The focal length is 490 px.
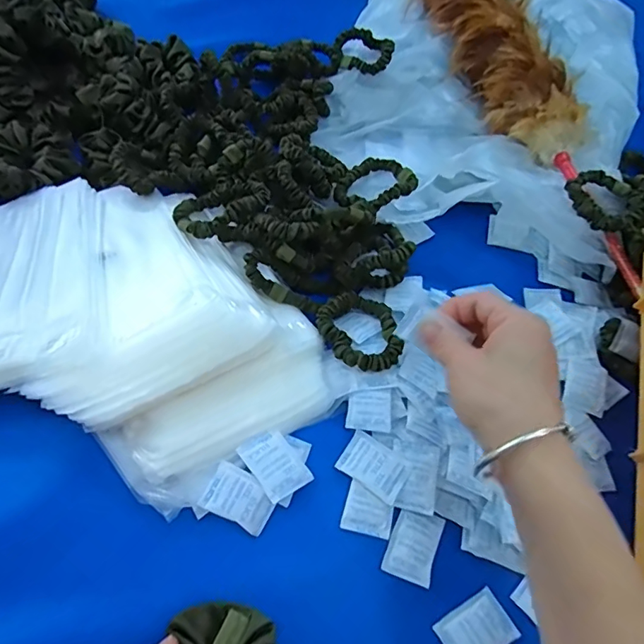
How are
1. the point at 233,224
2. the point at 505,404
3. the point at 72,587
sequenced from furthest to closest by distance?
1. the point at 233,224
2. the point at 72,587
3. the point at 505,404

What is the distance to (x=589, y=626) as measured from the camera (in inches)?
8.32

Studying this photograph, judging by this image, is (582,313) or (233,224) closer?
(233,224)

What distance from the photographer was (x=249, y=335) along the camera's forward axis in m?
0.36

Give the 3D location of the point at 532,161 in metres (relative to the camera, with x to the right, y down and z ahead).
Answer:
(0.225, -0.172, 0.527)

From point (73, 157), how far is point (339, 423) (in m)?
0.36

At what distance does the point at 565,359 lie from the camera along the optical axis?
1.403 feet

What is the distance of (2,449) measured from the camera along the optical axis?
339 millimetres

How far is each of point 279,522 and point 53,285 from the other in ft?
0.81

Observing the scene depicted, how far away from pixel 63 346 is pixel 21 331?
0.130 ft

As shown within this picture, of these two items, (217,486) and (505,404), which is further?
(217,486)

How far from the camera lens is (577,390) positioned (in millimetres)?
412

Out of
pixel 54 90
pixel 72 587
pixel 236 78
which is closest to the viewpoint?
pixel 72 587

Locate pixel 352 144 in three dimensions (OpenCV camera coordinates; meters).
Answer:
(0.033, -0.193, 0.535)

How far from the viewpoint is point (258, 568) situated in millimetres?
320

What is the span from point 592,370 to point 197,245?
1.157 feet

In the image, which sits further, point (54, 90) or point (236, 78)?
point (236, 78)

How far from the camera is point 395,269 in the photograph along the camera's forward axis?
0.43m

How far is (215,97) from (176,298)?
0.28 meters

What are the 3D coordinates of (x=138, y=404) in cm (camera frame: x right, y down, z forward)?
(-12.3, 5.5, 33.1)

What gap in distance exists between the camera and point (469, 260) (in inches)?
19.51

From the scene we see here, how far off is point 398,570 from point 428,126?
1.482ft

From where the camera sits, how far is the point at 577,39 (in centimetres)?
67.4
